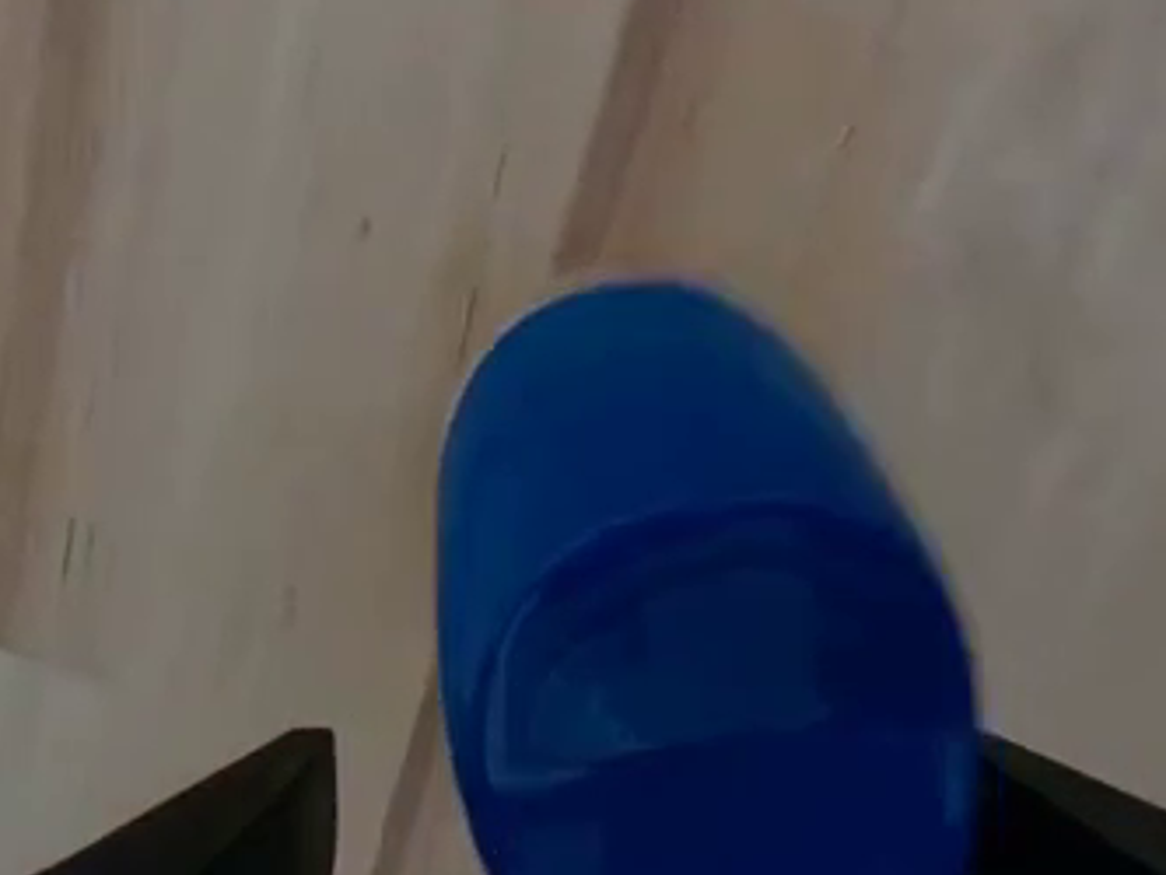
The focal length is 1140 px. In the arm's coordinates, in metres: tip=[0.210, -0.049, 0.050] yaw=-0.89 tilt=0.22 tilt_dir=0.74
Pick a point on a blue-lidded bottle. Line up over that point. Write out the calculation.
Blue-lidded bottle: at (709, 705)
Going straight down, the gripper lands at: (662, 797)
Offset right in the image ≈ 0.002 m
Offset up in the image ≈ 0.015 m
Image right, in the arm's axes = (cos(yaw), sin(yaw)) = (cos(-0.89), sin(-0.89)) = (0.629, -0.777)
Image up, in the arm's axes = (-sin(yaw), cos(yaw)) = (0.777, 0.629)
Move = offset right × image right + offset up × image up = 0.002 × (0.629, -0.777) + 0.015 × (0.777, 0.629) = (0.013, 0.008) m
Goal = tip + move = (0.210, -0.049) + (0.013, 0.008) = (0.223, -0.041) m
Distance to move = √(0.013² + 0.008²) = 0.015 m
Lined up already (within 0.02 m)? 0.015 < 0.02, so yes
